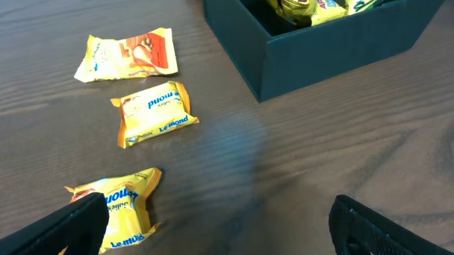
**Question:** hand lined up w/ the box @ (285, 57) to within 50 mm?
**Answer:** no

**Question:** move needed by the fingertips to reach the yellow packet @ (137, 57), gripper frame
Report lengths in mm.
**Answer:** 91 mm left, 16 mm up, 214 mm forward

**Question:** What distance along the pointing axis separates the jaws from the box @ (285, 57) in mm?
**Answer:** approx. 153 mm

